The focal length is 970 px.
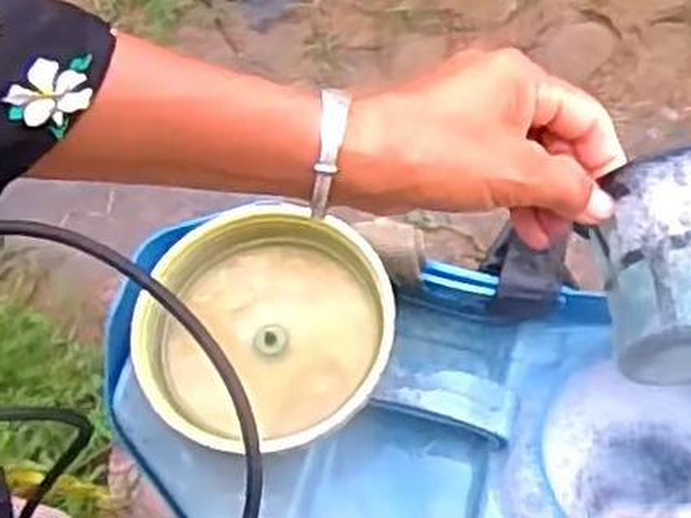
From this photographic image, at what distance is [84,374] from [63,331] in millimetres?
101

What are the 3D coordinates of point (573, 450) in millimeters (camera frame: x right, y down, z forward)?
(127, 106, 540)

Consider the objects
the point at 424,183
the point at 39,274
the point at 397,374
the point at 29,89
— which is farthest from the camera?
the point at 39,274

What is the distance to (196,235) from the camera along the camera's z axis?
0.543 metres

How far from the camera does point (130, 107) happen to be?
379 millimetres

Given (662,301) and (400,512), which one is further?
(400,512)

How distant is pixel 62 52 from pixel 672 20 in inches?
69.20

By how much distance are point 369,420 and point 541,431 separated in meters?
0.100

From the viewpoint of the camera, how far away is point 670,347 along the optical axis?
41.3 centimetres

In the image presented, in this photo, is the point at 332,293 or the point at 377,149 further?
the point at 332,293

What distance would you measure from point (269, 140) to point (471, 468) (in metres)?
0.247

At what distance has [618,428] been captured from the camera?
0.547m

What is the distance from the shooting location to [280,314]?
0.538 m

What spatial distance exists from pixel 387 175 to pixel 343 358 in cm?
15.8

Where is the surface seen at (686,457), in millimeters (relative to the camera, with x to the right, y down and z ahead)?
(191, 111, 543)

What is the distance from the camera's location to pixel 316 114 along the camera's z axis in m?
0.391

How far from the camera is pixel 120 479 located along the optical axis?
1.499 meters

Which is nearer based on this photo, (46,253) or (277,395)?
(277,395)

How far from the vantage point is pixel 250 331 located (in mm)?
533

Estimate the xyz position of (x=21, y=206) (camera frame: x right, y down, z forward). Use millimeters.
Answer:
(-590, -96, 1774)

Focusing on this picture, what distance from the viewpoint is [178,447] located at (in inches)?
21.49

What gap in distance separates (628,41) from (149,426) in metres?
1.631

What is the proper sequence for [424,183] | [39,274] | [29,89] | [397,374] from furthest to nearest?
1. [39,274]
2. [397,374]
3. [424,183]
4. [29,89]
